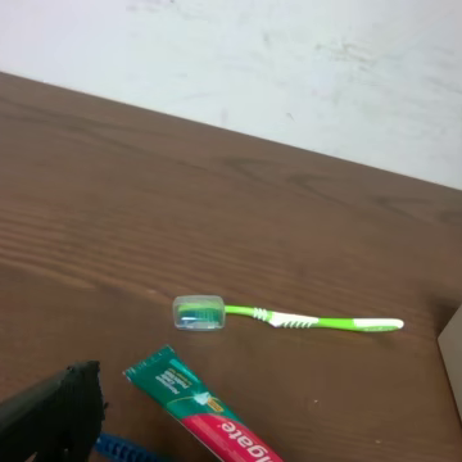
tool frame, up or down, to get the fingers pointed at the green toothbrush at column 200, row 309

Down

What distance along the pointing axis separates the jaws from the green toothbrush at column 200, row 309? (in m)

0.180 metres

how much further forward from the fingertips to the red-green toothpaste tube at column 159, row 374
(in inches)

4.8 inches

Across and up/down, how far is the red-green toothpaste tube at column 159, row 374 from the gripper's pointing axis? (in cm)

Left: 8.3 centimetres / down: 12.0 centimetres

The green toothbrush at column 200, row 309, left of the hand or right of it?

Left

